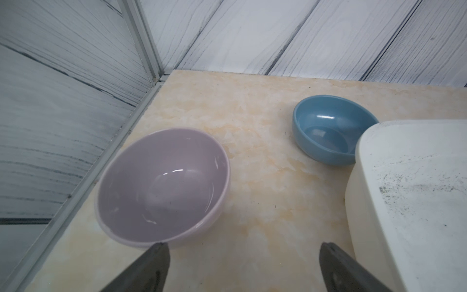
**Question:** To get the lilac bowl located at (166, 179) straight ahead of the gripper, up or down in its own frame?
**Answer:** It's down.

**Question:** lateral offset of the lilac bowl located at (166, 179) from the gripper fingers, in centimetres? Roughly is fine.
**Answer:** Probably 9cm to the left.

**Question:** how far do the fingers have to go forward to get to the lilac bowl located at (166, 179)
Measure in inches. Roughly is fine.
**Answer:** Roughly 4in ahead of the tips.

